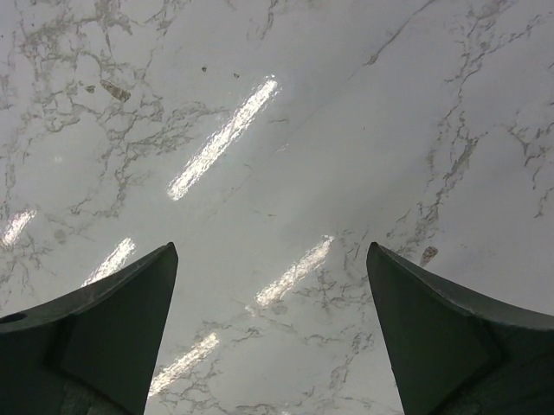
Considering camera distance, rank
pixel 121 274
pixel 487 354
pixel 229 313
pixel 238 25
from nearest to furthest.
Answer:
pixel 487 354 → pixel 121 274 → pixel 238 25 → pixel 229 313

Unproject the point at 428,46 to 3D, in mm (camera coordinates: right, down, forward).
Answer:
(83, -89, 183)

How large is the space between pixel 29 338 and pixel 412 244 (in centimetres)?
19.6

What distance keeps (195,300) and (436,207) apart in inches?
7.23

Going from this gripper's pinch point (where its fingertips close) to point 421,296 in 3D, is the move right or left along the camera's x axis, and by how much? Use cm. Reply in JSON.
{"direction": "right", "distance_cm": 4.4}

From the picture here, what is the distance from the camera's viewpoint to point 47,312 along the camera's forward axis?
80mm

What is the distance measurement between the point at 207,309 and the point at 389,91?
0.198 meters

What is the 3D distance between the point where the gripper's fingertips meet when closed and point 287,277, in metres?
0.091

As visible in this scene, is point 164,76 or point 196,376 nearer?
point 164,76

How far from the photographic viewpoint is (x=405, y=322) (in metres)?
0.109

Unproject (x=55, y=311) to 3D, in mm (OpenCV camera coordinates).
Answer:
(-53, 25, 80)

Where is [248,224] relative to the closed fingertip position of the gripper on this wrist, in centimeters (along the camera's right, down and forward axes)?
(-1.6, -1.0, 8.6)

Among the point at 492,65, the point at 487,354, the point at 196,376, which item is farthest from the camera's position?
the point at 196,376

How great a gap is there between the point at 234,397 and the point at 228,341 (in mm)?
51

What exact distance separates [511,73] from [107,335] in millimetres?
217

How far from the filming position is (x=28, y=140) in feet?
0.888

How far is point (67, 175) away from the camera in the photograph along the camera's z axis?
0.267 metres

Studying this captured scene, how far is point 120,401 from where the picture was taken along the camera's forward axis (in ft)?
0.320

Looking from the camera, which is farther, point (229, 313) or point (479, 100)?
point (229, 313)

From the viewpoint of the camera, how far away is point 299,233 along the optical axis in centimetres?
22.6

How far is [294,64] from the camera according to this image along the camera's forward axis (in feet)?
0.669

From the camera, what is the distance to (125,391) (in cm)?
10.1

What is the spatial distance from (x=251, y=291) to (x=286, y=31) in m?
0.174

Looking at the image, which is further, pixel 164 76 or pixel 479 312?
pixel 164 76

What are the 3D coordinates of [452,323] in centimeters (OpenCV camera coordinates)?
(4.3, 2.8, 8.1)

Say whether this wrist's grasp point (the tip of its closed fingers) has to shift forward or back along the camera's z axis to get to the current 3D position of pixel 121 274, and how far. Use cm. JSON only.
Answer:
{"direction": "back", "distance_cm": 3.8}

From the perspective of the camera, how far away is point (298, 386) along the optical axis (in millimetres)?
253
